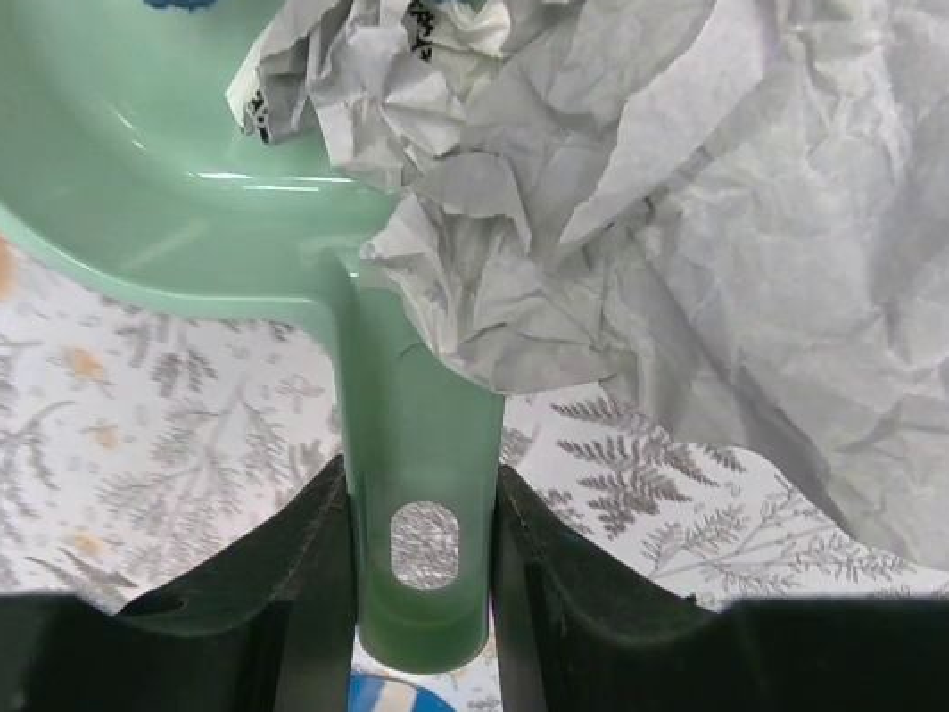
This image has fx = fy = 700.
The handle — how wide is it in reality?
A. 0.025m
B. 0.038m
A
